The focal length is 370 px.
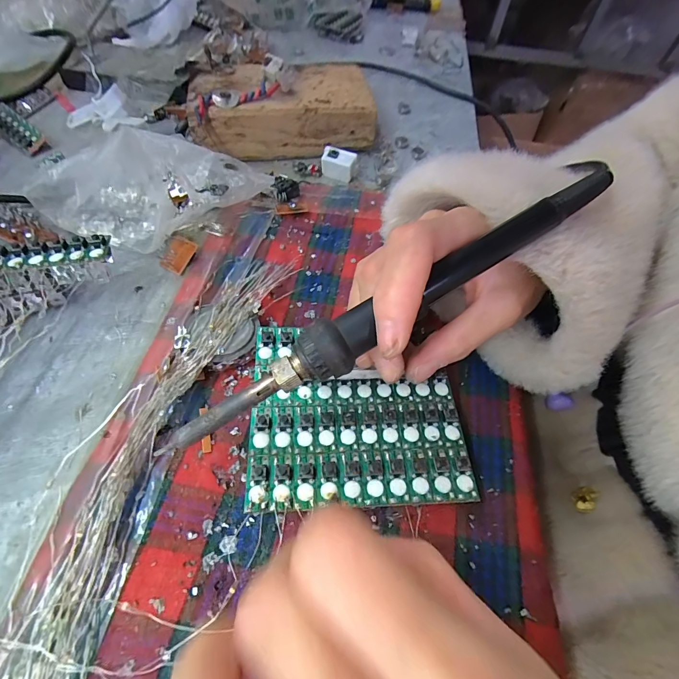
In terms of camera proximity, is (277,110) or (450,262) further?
(277,110)

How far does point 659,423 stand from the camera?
0.17 meters

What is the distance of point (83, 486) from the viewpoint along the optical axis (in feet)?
0.51

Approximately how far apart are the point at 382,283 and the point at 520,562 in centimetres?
12.8

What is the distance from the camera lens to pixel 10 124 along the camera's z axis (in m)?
0.29

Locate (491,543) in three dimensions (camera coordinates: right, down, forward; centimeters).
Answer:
(6.4, 8.6, 15.4)

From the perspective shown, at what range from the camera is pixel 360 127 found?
297mm

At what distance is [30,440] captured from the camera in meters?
0.17

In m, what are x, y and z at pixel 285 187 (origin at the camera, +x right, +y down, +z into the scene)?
(-0.039, -0.110, 0.267)

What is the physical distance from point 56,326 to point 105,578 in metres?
0.14

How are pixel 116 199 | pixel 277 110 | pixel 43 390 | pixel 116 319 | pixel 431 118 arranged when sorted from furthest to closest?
pixel 431 118 → pixel 277 110 → pixel 116 199 → pixel 116 319 → pixel 43 390

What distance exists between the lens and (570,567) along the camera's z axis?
210mm

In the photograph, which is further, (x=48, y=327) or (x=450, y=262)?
(x=48, y=327)

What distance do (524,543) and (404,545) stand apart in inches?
3.12

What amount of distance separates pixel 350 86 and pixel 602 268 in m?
0.26

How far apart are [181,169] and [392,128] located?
0.21m

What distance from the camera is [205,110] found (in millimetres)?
266

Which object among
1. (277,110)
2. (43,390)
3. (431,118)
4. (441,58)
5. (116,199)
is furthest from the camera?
(441,58)

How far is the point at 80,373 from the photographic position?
0.625 feet

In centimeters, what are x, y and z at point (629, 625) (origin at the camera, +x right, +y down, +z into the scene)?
(16.1, 15.9, 20.5)

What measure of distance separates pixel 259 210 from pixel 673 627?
13.66 inches

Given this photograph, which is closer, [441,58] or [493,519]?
[493,519]

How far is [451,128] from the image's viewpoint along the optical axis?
1.182 feet
